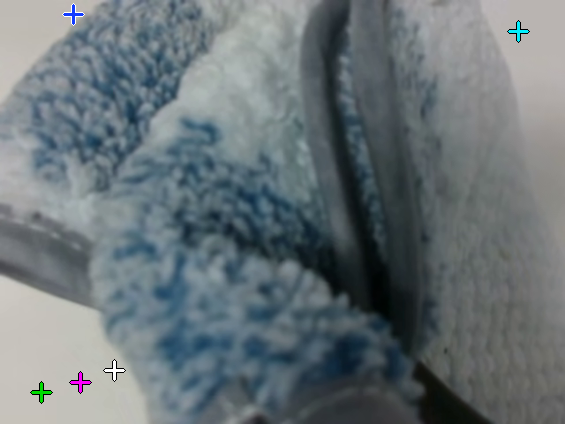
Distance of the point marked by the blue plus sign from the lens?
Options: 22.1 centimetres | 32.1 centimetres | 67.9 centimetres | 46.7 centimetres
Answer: 22.1 centimetres
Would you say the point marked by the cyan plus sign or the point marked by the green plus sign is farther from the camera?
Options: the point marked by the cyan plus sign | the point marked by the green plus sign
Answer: the point marked by the cyan plus sign
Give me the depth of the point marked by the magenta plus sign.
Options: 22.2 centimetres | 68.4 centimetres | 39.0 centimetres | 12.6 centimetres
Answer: 22.2 centimetres
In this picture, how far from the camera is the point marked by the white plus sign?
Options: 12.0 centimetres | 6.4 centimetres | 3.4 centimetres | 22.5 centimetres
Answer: 22.5 centimetres
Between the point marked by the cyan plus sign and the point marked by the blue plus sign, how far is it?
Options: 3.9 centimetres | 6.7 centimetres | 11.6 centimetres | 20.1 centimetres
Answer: 20.1 centimetres
